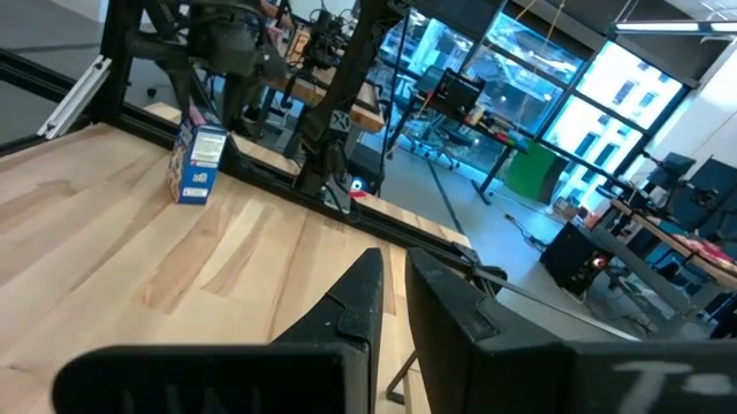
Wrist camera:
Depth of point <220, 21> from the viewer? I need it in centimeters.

Depth: 43.2 centimeters.

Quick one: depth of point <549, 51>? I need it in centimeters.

Around 422.3 centimeters.

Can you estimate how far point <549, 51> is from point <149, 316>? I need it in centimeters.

Around 485.6 centimeters, point to point.

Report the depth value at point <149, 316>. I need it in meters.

0.359 meters.

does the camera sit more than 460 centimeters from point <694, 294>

no

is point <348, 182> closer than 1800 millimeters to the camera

yes

